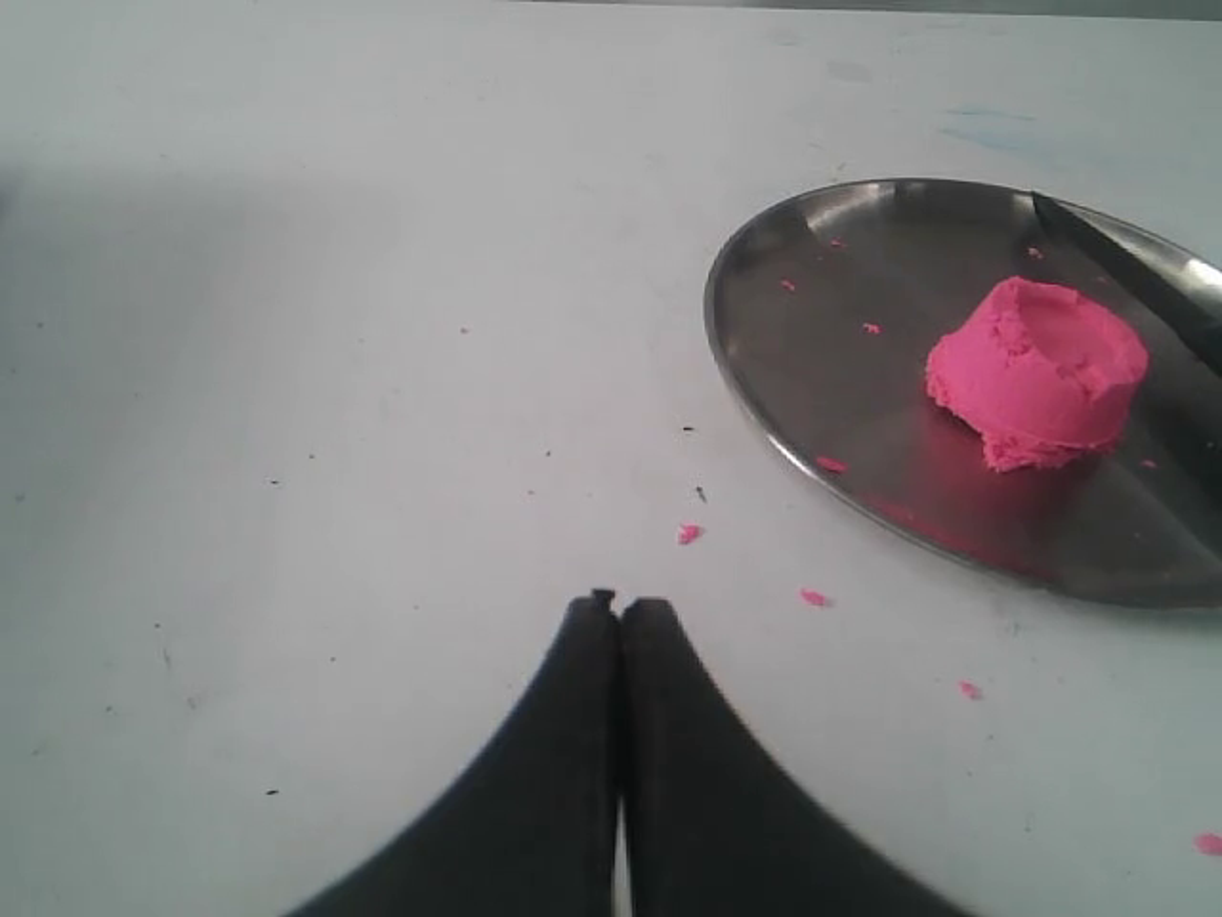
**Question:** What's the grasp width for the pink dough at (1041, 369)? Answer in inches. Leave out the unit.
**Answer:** 2.7

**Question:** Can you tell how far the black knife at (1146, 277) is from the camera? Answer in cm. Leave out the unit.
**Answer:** 44.6

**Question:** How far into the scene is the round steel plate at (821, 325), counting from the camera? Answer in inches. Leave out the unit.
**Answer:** 15.8

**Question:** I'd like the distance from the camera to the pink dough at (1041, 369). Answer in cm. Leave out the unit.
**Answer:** 32.9

